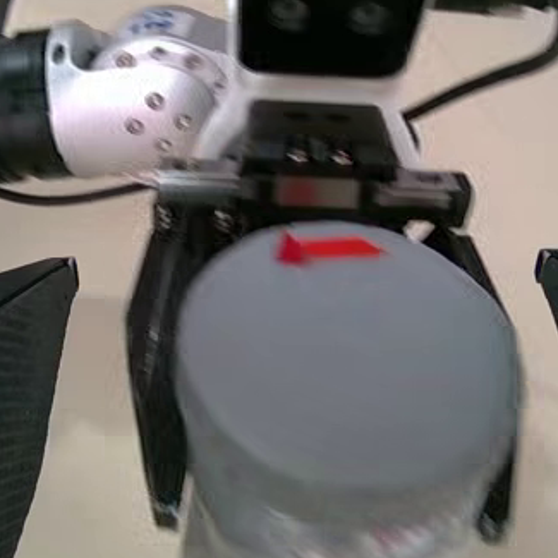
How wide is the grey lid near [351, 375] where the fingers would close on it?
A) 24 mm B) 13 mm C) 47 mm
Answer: C
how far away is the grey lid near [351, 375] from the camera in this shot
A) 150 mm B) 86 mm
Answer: B
